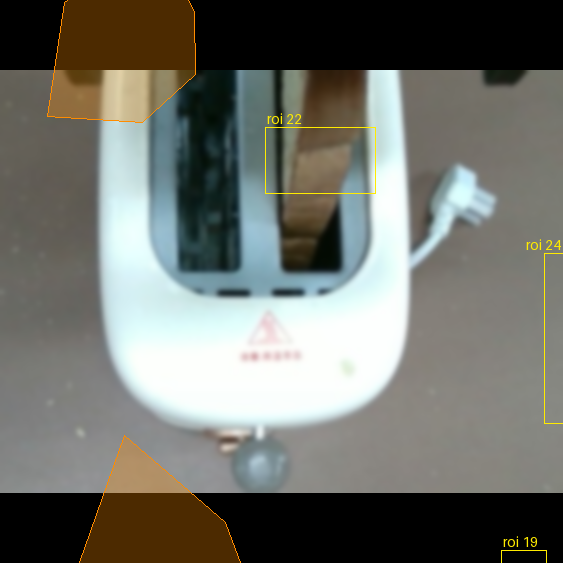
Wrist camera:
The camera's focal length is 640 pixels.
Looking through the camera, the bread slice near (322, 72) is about 19.8 cm away.
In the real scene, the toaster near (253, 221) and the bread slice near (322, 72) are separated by 8.0 cm, point to point.
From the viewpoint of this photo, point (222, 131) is 28.1 cm away.
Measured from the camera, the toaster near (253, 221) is 26.3 cm away.
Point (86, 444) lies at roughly 38.5 cm from the camera.
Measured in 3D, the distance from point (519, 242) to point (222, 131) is 25.7 cm.
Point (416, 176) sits 44.8 cm from the camera.
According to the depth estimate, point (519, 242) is 45.0 cm from the camera.
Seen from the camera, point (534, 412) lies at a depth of 42.9 cm.
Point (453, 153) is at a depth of 45.5 cm.
